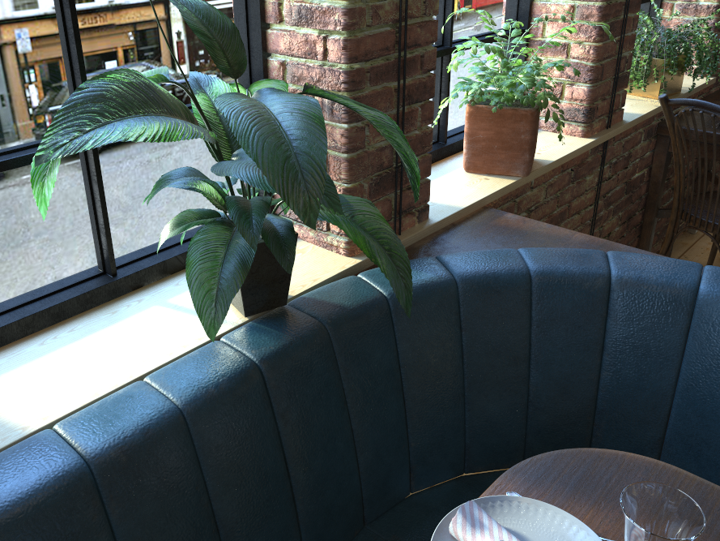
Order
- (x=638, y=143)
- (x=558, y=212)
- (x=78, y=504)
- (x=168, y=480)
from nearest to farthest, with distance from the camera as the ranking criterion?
(x=78, y=504)
(x=168, y=480)
(x=558, y=212)
(x=638, y=143)

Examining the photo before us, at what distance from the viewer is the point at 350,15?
4.62 feet

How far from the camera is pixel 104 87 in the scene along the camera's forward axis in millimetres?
1017

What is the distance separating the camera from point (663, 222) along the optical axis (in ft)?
11.3

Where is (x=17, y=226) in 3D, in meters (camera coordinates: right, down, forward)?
(-0.65, -0.08, 1.30)

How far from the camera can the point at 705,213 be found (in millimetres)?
2836

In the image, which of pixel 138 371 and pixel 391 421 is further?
pixel 391 421

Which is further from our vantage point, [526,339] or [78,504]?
[526,339]

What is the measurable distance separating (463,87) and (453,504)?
1145 millimetres

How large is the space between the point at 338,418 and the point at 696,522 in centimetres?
66

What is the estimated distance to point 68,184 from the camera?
53.4 inches

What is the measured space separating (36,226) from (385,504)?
3.04ft

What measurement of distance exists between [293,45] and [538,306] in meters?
0.78

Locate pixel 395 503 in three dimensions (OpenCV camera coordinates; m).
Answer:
(0.08, 0.51, 1.60)

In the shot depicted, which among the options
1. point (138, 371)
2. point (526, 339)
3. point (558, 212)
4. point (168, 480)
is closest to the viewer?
point (168, 480)

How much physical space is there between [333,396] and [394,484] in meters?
0.30

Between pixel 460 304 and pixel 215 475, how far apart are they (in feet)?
2.14

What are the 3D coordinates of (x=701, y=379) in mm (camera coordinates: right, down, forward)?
(711, 225, 1551)

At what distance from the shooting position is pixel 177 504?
1.15 meters

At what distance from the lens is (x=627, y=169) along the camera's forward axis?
2.86 meters

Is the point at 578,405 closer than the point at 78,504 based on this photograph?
No

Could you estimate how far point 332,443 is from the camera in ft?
4.61

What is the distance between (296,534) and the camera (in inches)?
53.8
